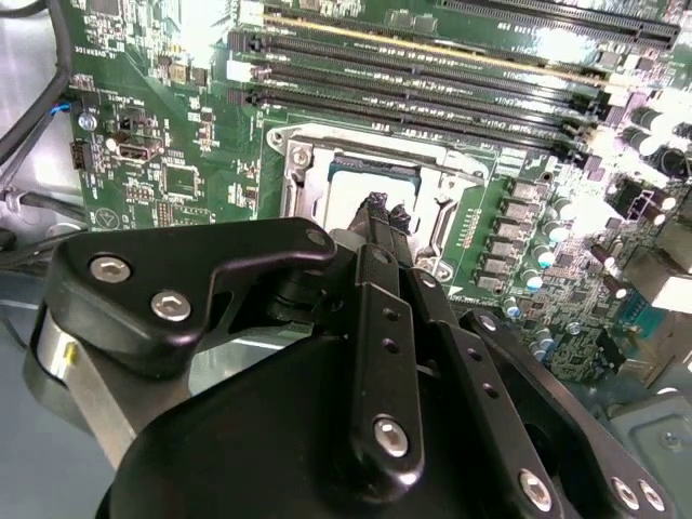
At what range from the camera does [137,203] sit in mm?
217

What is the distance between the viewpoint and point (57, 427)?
0.620 ft

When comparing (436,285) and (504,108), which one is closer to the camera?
(436,285)

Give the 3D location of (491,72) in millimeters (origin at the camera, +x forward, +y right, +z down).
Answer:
(174, 60, -75)

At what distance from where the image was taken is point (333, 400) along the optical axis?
2.92 inches

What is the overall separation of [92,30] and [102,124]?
0.129ft

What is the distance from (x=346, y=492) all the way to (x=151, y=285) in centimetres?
4.6

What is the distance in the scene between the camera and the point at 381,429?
6.3cm

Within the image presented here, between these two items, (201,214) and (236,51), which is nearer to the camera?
(236,51)

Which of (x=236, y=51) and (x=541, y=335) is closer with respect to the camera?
(x=236, y=51)

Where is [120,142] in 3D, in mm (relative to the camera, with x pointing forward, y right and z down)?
(188, -99, -51)

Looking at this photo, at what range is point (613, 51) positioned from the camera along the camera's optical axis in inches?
6.65

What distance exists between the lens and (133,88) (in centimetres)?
18.8

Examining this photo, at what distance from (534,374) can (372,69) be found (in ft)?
0.434

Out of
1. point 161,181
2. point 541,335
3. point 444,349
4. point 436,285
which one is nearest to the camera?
point 444,349

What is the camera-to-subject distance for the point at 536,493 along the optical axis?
0.063 m

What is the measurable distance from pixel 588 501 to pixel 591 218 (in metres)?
0.164

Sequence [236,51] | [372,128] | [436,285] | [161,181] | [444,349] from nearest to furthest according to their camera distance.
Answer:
[444,349], [436,285], [236,51], [372,128], [161,181]

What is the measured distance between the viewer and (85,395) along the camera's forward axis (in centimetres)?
7.1

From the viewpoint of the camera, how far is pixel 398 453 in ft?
0.199

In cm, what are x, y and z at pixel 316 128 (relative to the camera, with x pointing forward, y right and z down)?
(19.1, -1.2, -5.7)

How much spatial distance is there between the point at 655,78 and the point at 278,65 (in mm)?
155

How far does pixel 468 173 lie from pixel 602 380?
6.33 inches
